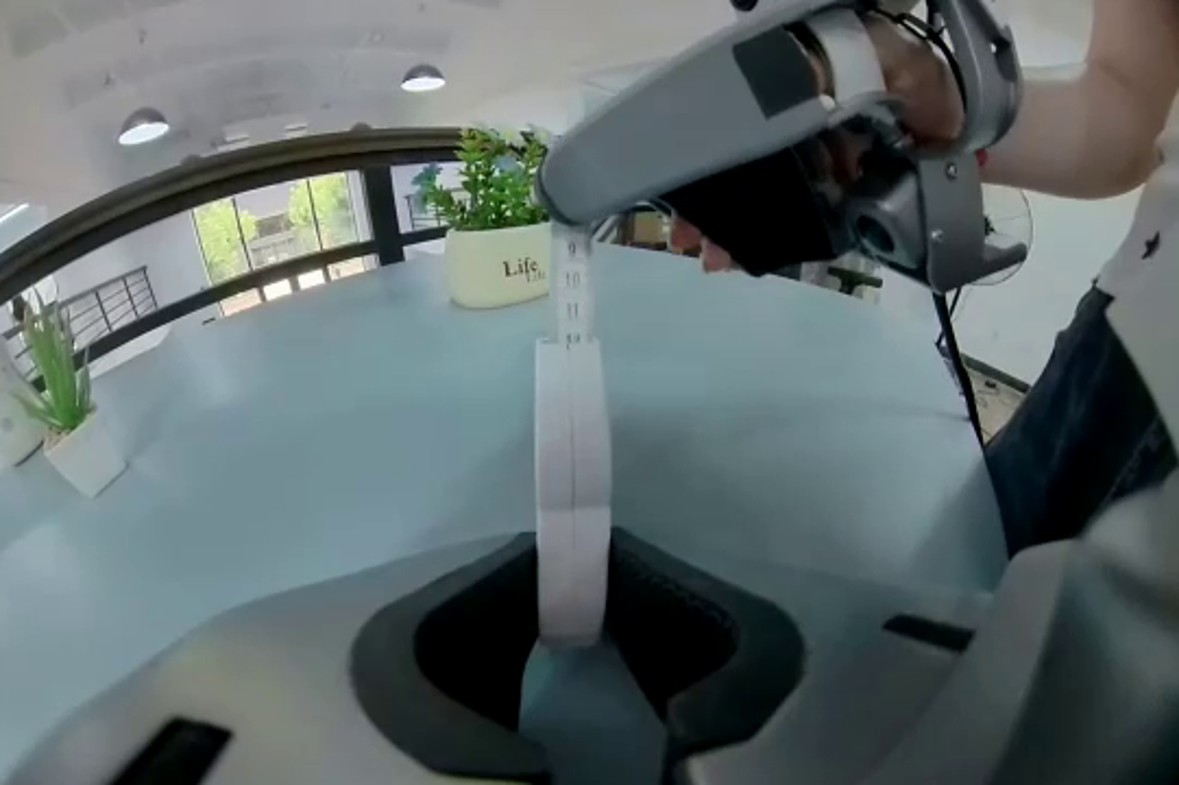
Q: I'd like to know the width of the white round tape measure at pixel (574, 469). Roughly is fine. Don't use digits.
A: Two centimetres
